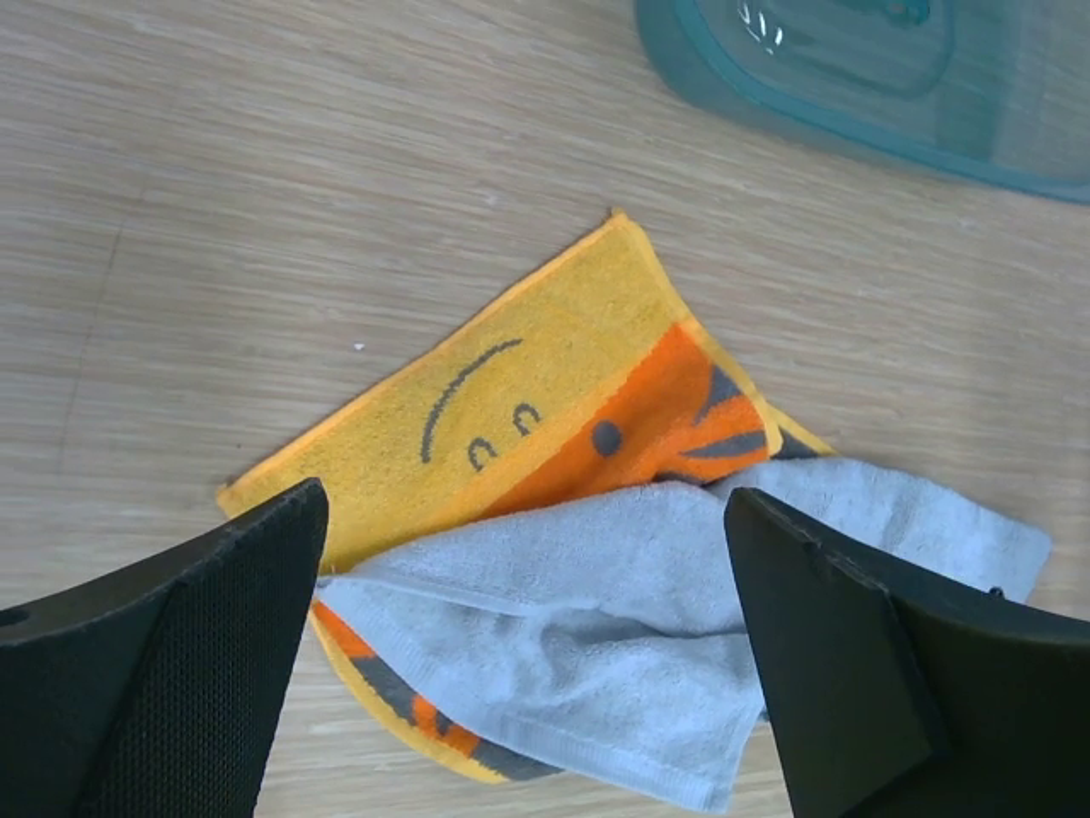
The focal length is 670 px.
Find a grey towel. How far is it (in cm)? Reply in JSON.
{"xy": [573, 631], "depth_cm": 34.4}
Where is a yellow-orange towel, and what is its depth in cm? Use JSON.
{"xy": [585, 387], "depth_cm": 35.0}
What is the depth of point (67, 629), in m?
0.067
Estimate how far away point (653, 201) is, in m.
0.363
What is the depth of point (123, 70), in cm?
27.0
